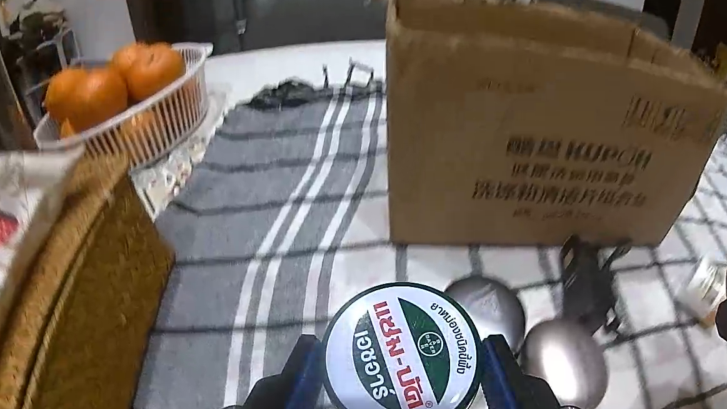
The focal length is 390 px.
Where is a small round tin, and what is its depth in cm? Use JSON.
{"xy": [403, 347], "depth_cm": 10.7}
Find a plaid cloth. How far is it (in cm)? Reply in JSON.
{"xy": [278, 226], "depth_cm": 28.9}
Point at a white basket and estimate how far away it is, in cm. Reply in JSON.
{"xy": [177, 107], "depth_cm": 34.9}
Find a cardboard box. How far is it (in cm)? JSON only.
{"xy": [538, 124], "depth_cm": 19.3}
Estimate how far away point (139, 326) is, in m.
0.205
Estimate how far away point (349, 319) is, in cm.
11.1
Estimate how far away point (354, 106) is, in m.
0.417
